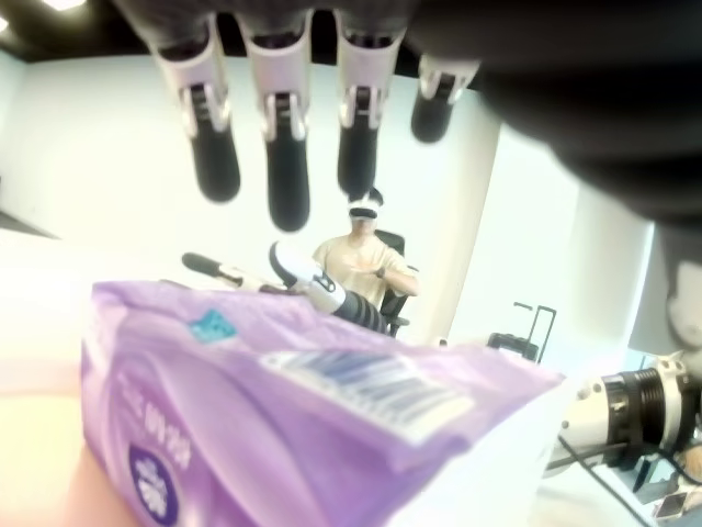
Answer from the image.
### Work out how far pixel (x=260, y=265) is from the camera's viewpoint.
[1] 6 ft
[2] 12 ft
2

